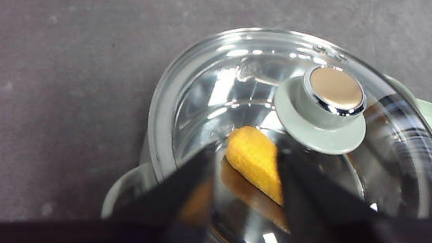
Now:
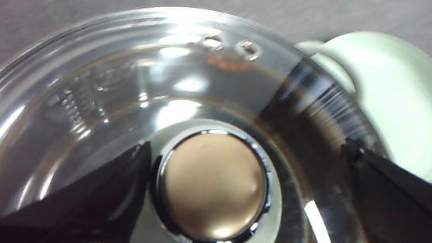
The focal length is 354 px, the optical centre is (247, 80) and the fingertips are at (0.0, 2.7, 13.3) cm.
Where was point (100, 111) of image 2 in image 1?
[233, 97]
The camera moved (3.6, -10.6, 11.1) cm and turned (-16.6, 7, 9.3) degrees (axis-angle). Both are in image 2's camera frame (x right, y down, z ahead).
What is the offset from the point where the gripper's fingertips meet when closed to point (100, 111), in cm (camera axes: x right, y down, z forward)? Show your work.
Match in image 1: (233, 97)
Lens distortion: small
Corrected for the turn = (233, 97) rotated by (16.6, -7, -9.3) degrees = (183, -2)
Parallax in y = -2 − 111 = -113 px
Pixels from centre = -2 − 80 = -82 px
Depth = (focal length × move down − pixels from centre × move ahead) / parallax = (354 × (-10.6) − (-82) × 11.1) / (-113) = (-3752.4 − (-910.2)) / (-113) = -2842.2 / (-113) = 25.2 cm
Right of the camera = (x − centre x) × depth / focal length = (100 − 247) × 25.2 / 354 = -10.5 cm
Down from the camera = (y − centre y) × depth / focal length = (111 − 80) × 25.2 / 354 = 2.2 cm
Offset = (right, down, depth) − fingertips = (-10.5, 2.2, 25.2) − (0.0, 2.7, 13.3) = (-10.5, -0.5, 11.9) cm
Between the fingers? no
